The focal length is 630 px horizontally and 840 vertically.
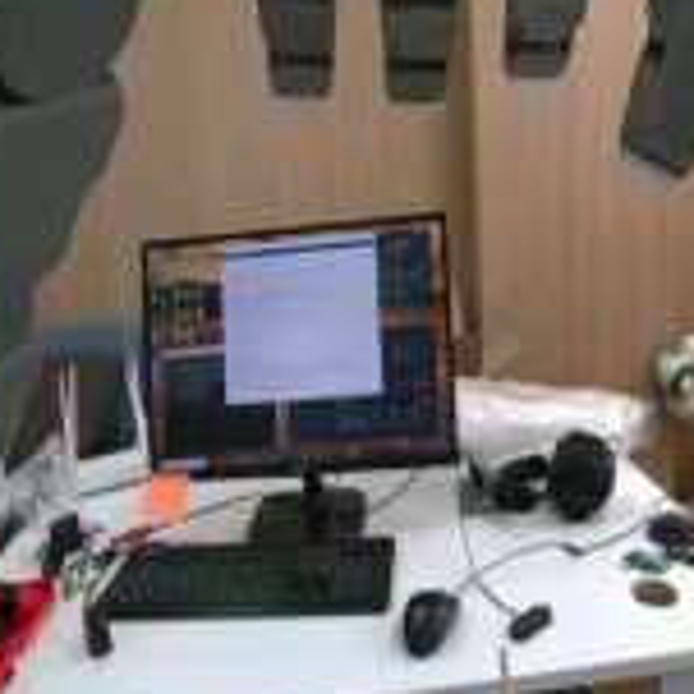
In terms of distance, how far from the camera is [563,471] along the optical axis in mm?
1007

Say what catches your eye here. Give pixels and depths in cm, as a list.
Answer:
- monitor [296, 347]: 106.4 cm
- desk [406, 664]: 77.0 cm

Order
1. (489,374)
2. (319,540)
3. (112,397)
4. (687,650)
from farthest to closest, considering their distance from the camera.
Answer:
(112,397)
(489,374)
(319,540)
(687,650)

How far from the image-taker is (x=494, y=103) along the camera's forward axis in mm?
2388

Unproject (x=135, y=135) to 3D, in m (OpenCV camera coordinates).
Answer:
(-0.841, -0.637, 2.522)

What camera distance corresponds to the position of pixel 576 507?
1.000 m

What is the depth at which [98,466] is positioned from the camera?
4.689ft

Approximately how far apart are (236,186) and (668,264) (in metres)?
1.776

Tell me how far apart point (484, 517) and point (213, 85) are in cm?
192.8

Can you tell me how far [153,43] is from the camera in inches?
97.89

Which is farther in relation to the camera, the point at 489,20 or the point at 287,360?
the point at 489,20

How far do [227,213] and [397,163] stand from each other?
0.711m

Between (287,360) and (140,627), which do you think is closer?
(140,627)

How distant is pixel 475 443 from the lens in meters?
1.100

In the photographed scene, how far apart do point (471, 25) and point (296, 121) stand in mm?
750

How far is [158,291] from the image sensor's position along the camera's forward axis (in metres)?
1.099

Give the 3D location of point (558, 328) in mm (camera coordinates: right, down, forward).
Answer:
(849, -56, 2489)

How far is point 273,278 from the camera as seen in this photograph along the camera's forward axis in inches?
42.04
